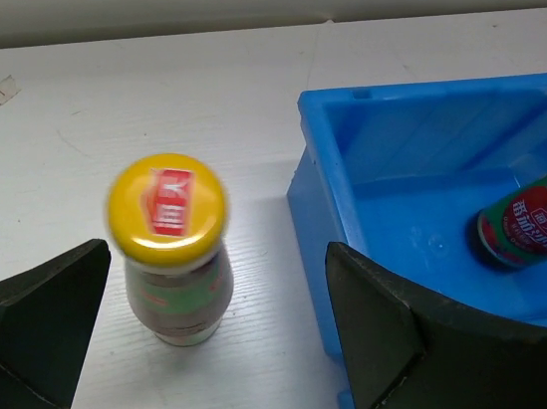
forward distance from the jaw tips along the approach axis to the slim dark bottle at pixel [511, 232] (mm): 75
the slim dark bottle at pixel [511, 232] L/R of the gripper: right
